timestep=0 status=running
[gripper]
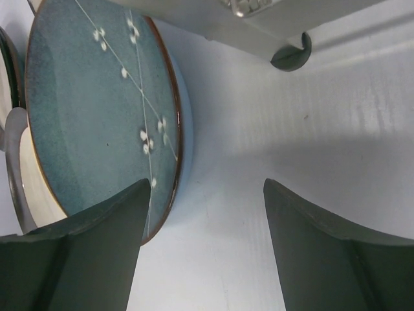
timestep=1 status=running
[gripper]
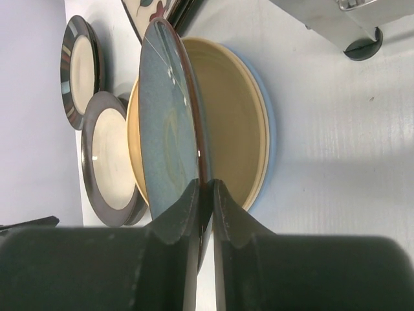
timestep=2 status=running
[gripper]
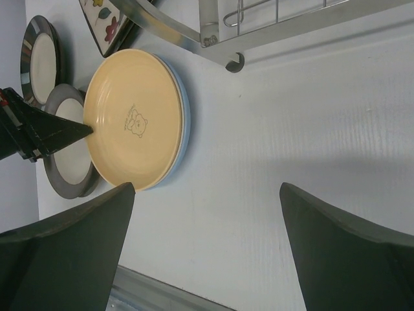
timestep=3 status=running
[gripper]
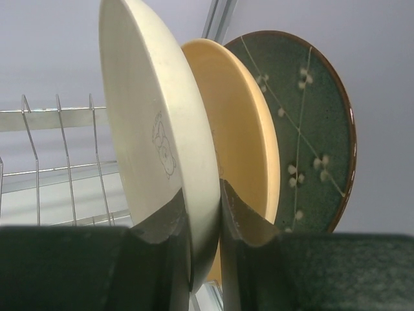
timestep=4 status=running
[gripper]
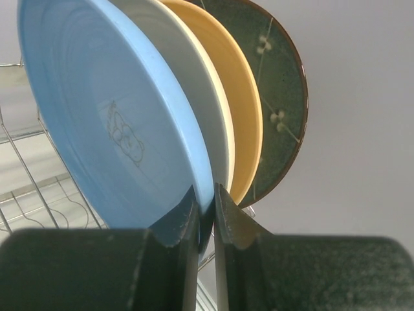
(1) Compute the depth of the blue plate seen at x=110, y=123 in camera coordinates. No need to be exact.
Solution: The blue plate seen at x=110, y=123 has a depth from the camera of 20cm.
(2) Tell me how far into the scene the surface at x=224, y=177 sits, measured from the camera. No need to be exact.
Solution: Seen from the camera, the surface at x=224, y=177 lies at a depth of 14cm.
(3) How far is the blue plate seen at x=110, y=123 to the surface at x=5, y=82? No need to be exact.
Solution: The blue plate seen at x=110, y=123 and the surface at x=5, y=82 sit about 14cm from each other.
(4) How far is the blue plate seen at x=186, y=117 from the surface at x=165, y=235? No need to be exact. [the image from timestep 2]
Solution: The blue plate seen at x=186, y=117 and the surface at x=165, y=235 are 19cm apart.
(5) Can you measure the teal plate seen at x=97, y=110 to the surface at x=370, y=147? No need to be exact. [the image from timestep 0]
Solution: Between the teal plate seen at x=97, y=110 and the surface at x=370, y=147, the distance is 20cm.
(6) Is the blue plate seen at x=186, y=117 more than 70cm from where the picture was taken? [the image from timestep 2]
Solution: no
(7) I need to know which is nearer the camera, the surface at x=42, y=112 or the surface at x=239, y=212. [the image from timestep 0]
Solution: Out of the surface at x=42, y=112 and the surface at x=239, y=212, closest to the camera is the surface at x=239, y=212.
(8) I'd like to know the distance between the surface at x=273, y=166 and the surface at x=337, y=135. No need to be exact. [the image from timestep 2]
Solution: A straight line from the surface at x=273, y=166 to the surface at x=337, y=135 would be 7cm long.
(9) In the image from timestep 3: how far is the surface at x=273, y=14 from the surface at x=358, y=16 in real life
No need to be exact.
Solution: distance from the surface at x=358, y=16 to the surface at x=273, y=14 is roughly 13cm
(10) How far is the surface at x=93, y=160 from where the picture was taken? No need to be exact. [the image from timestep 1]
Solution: In camera coordinates, the surface at x=93, y=160 has a depth of 48cm.
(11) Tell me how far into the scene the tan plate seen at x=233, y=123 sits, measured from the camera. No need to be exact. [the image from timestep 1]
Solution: The distance between the lens and the tan plate seen at x=233, y=123 is 24cm.
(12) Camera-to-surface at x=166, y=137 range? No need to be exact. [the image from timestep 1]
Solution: The distance from the camera to the surface at x=166, y=137 is 21cm.
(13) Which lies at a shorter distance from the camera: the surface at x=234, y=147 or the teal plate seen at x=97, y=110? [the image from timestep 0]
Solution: Of the two, the surface at x=234, y=147 and the teal plate seen at x=97, y=110, the one nearest the camera is the surface at x=234, y=147.
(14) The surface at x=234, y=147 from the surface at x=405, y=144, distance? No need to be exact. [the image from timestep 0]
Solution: The surface at x=405, y=144 lies at a distance from the surface at x=234, y=147 of about 10cm.
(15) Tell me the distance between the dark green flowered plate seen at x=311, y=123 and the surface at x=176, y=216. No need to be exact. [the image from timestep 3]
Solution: The distance of the dark green flowered plate seen at x=311, y=123 from the surface at x=176, y=216 is about 14cm.
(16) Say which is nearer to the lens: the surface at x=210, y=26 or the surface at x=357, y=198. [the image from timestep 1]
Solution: Of the two, the surface at x=210, y=26 and the surface at x=357, y=198, the one nearest the camera is the surface at x=357, y=198.
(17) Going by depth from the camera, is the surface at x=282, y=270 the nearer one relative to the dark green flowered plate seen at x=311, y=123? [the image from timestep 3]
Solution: yes
